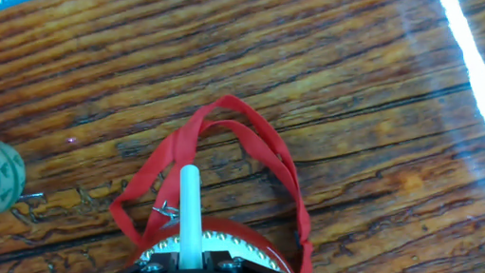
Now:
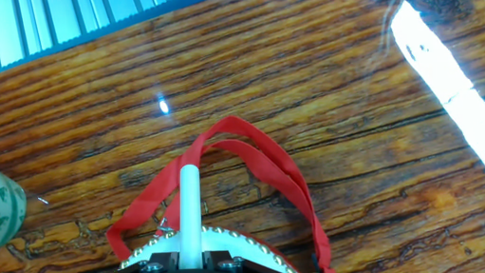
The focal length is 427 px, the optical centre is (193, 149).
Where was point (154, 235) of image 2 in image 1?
[152, 206]
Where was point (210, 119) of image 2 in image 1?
[205, 90]
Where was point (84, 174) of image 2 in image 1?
[81, 142]
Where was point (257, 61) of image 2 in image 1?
[255, 26]
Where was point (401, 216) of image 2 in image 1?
[375, 195]
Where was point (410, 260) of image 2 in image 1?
[376, 234]
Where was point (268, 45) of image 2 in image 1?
[267, 7]
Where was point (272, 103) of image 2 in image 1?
[268, 76]
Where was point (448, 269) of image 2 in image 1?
[406, 243]
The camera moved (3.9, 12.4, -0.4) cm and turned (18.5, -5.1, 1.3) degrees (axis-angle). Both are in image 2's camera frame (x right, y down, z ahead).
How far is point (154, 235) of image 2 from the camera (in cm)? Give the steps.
In image 1: (152, 206)
Lens distortion: small
Without the rotation = (152, 206) rotated by (-18.5, 5.1, -1.3) degrees = (191, 358)
Disparity in y = 358 - 235 = 123 px
Pixels from centre = 358 - 149 = 209 px
Depth = (focal length · move down - pixels from centre · move ahead) / disparity = (427 · 12.4 - 209 · (-0.4)) / 123 = (5294.8 - (-83.6)) / 123 = 5378.4 / 123 = 43.7 cm
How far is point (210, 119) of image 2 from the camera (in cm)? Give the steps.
In image 1: (205, 90)
Lens distortion: small
Without the rotation = (205, 90) rotated by (-18.5, 5.1, -1.3) degrees = (244, 229)
Disparity in y = 229 - 119 = 110 px
Pixels from centre = 229 - 149 = 80 px
Depth = (focal length · move down - pixels from centre · move ahead) / disparity = (427 · 12.4 - 80 · (-0.4)) / 110 = (5294.8 - (-32)) / 110 = 5326.8 / 110 = 48.4 cm
